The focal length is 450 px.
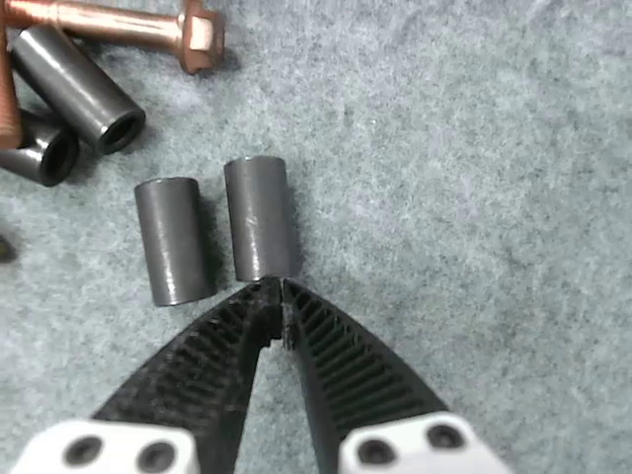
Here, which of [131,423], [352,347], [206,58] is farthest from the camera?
[206,58]

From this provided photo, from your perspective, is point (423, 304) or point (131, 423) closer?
point (131, 423)

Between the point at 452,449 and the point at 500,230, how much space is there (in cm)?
8.2

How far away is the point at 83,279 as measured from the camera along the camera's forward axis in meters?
0.133

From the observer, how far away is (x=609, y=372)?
14.1cm

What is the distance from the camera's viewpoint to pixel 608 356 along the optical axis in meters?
0.141

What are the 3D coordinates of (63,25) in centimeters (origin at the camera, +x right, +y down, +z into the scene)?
(-7.0, -5.9, 12.8)

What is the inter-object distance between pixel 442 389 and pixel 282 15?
0.125m

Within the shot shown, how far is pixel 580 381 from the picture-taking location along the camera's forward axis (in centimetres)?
14.0

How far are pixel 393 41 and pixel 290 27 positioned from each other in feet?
0.106

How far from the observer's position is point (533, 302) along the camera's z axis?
140 millimetres

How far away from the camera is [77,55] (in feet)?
0.404

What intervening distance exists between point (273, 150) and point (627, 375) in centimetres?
13.2

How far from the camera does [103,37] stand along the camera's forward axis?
0.129 metres

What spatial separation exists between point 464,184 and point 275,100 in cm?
6.4

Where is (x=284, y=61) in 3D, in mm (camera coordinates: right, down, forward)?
(-8, -52, 138)

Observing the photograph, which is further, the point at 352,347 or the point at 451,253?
the point at 451,253

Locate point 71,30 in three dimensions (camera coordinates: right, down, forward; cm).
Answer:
(-6.8, -5.8, 12.8)

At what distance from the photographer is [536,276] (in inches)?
5.53

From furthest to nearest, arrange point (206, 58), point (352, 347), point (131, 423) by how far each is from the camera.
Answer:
point (206, 58)
point (352, 347)
point (131, 423)

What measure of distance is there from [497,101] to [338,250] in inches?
2.70

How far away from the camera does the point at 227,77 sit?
0.451ft

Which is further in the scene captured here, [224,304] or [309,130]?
[309,130]
